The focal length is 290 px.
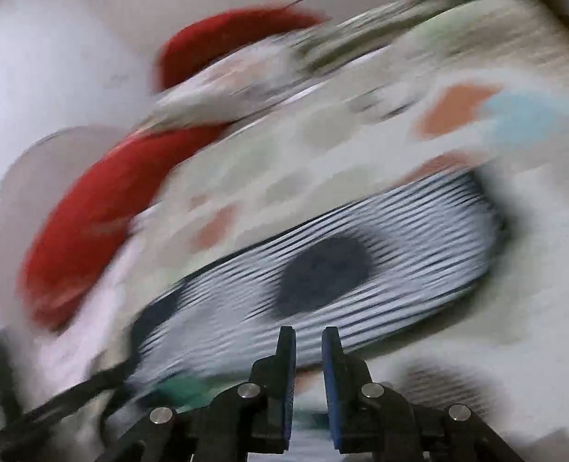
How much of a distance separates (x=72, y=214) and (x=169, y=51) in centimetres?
53.4

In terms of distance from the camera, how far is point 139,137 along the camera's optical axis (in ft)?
2.343

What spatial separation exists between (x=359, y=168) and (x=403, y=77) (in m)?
0.203

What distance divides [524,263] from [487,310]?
0.135 feet

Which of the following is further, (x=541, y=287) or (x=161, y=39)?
(x=161, y=39)

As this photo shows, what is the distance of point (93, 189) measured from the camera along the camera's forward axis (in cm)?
68.1

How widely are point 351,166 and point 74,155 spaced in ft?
5.933

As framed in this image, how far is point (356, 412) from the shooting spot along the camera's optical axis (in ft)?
0.221

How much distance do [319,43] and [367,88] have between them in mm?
236

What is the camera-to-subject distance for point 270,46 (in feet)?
2.323

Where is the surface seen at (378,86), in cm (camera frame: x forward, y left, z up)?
(37.8, -13.7, 22.4)

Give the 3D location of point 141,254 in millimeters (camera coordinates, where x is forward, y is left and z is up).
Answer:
(549, 304, -44)

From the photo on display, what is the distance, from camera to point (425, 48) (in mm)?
336

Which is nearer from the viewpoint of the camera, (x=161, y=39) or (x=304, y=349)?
(x=304, y=349)

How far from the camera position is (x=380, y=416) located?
0.061 meters

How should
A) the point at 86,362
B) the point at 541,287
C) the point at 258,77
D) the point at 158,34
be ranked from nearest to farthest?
the point at 541,287 → the point at 86,362 → the point at 258,77 → the point at 158,34

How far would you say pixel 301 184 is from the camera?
0.340 meters

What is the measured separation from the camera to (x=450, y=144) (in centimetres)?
22.5

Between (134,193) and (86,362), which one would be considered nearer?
(86,362)

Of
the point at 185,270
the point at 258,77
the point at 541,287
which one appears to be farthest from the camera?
the point at 258,77

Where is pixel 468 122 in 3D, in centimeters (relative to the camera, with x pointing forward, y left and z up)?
(22.3, -17.6, 11.2)

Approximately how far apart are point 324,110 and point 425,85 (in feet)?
0.540

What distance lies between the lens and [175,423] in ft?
0.201
